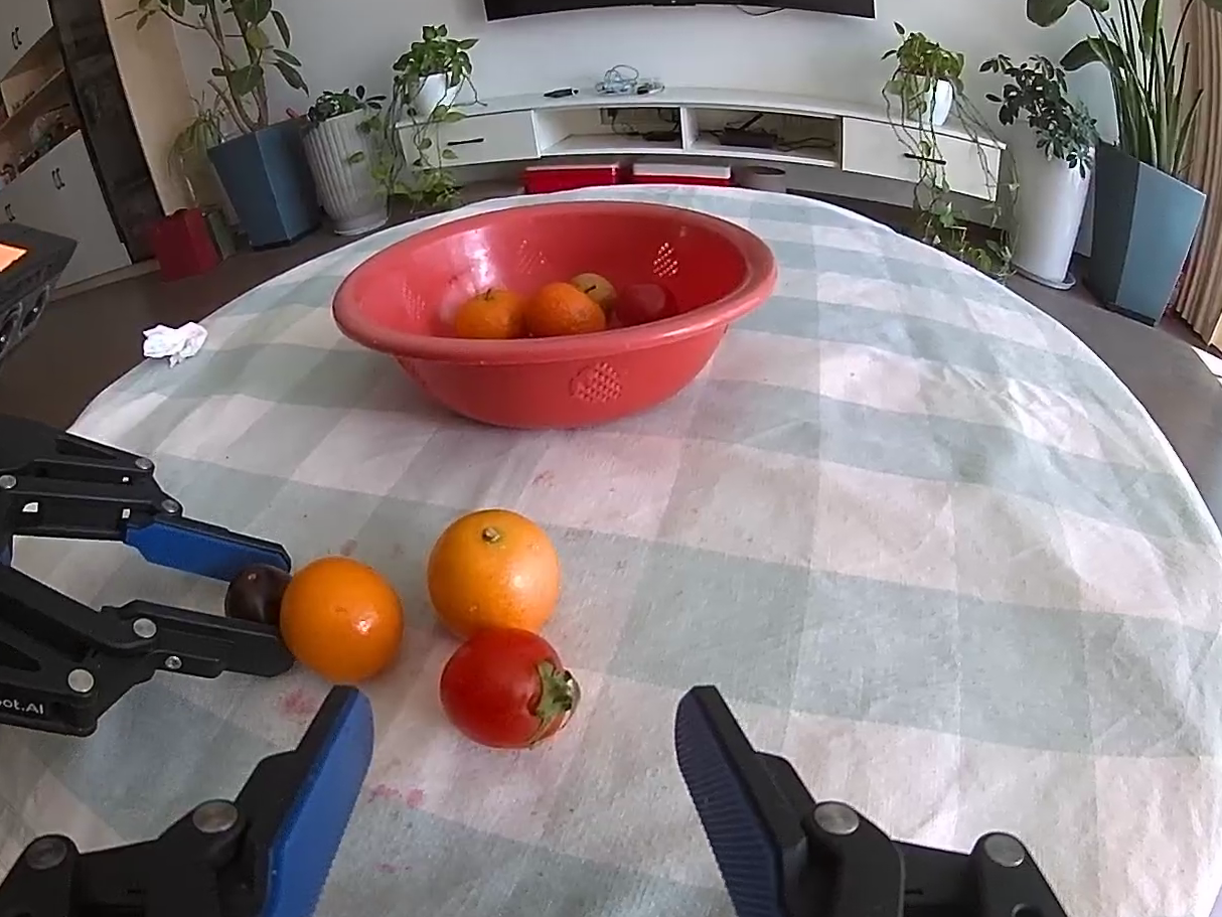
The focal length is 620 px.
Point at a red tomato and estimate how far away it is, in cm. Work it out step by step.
Location: (508, 693)
Opposite edges: (462, 645), (552, 734)
Size in the image = √((552 − 462)² + (734 − 645)²) = 127 px
Real size ≈ 3.2 cm
Depth = focal length × real size / size in the image = 620 × 3.2 / 127 = 15.6 cm
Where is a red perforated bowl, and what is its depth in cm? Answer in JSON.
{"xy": [403, 297], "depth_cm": 28.9}
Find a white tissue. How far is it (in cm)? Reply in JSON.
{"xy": [162, 342], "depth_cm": 36.8}
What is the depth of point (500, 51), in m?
1.752
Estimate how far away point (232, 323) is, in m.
0.411
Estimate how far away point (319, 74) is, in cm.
191.9
